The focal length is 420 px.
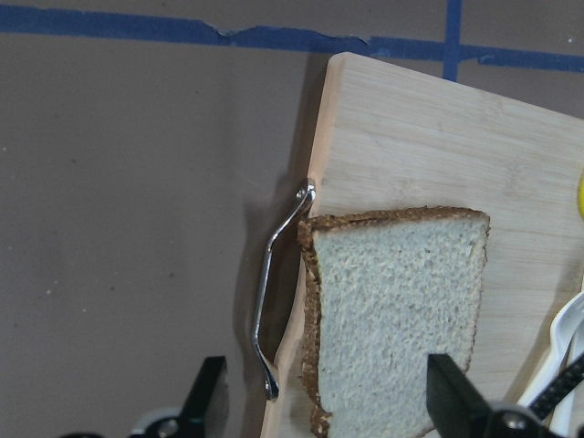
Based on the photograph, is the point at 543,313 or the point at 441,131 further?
the point at 543,313

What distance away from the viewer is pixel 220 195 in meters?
0.204

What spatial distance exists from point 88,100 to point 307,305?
0.134 metres

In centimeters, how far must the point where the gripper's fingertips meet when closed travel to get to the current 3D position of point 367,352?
6.4

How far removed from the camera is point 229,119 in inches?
7.80

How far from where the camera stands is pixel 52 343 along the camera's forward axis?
0.629 feet

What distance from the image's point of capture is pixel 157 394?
0.704ft

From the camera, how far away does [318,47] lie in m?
0.206

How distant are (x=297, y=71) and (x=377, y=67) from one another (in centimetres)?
3.8

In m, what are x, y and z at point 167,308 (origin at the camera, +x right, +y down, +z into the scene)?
(-0.062, 0.044, 0.207)

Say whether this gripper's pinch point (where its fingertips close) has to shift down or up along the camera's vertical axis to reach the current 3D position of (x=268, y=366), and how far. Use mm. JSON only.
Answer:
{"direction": "down", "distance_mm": 19}

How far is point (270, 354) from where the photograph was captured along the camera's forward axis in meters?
0.232

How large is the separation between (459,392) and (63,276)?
0.165 m

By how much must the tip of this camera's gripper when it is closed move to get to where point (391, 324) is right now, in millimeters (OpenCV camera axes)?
(38, -3, 59)

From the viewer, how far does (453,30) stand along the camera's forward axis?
0.229 m

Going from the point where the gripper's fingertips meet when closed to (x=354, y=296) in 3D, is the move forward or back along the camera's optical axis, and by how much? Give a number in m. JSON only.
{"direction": "forward", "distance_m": 0.047}

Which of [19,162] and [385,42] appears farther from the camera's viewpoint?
[385,42]

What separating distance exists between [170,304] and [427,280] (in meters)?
0.131

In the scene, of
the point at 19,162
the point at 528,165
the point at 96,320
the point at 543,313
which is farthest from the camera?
the point at 543,313

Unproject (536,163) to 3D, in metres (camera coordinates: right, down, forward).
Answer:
(0.142, -0.033, 0.249)

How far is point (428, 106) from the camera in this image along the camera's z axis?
0.709 feet

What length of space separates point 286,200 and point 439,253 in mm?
84

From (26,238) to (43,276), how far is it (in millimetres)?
18

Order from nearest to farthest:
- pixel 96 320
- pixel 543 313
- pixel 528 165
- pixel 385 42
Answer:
1. pixel 96 320
2. pixel 385 42
3. pixel 528 165
4. pixel 543 313

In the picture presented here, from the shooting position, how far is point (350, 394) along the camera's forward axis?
218 mm

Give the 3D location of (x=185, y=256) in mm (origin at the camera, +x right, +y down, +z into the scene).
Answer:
(-52, 18, 205)

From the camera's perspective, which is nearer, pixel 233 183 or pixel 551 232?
pixel 233 183
